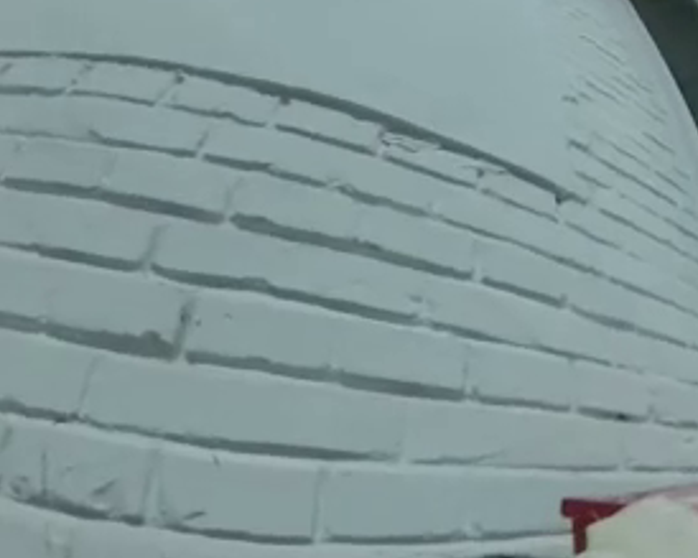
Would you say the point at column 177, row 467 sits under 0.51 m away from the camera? yes
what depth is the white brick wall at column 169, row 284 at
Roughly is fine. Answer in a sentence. Its depth is about 0.33 m.
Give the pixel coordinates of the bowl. I can't spot any bowl.
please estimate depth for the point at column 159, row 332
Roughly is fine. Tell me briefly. 0.31 m from the camera.
